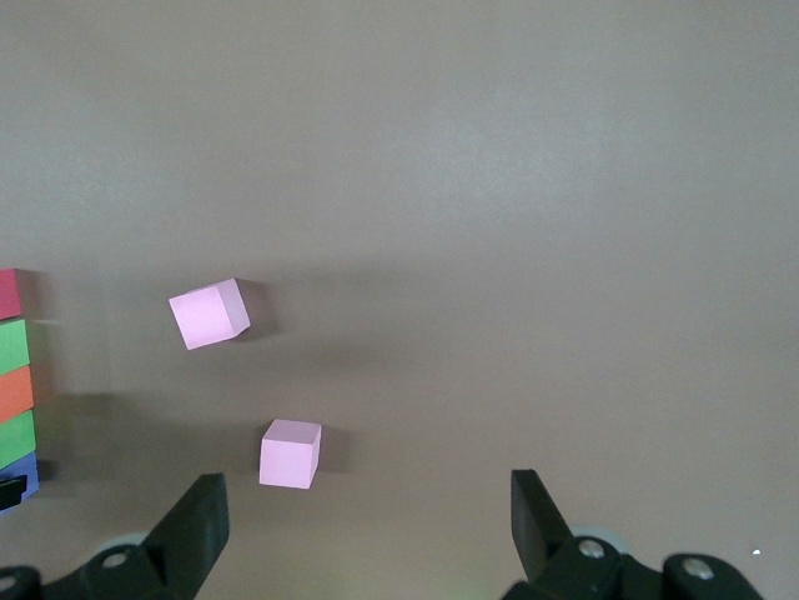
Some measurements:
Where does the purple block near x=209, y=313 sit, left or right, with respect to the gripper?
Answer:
Left
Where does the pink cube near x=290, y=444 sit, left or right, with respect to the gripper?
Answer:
Left
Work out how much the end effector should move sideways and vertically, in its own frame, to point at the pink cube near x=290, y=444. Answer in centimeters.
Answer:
12.0 cm to the left, 15.8 cm down
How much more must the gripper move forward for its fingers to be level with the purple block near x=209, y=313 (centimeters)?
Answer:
38.7 cm
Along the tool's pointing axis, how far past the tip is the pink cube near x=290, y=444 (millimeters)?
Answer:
400 mm
